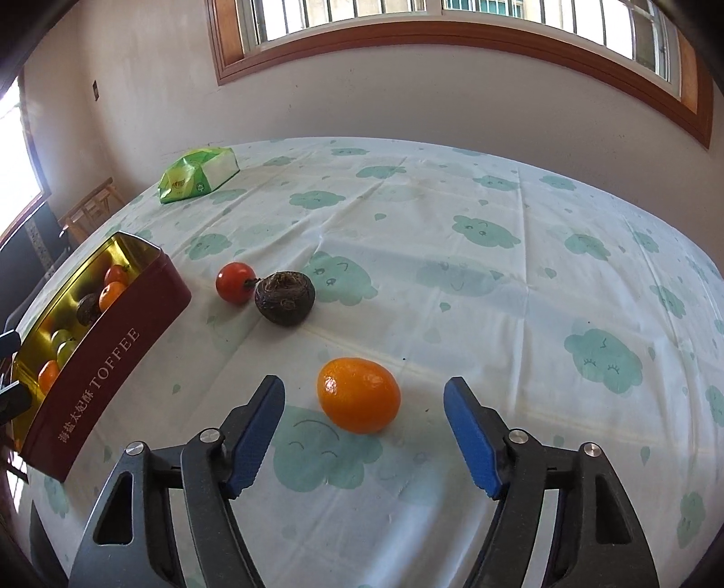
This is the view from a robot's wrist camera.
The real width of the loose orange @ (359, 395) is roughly 0.039 m.
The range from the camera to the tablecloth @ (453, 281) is 0.191 m.
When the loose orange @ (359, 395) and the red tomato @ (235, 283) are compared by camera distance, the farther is the red tomato.
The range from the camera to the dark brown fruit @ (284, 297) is 0.166 m.
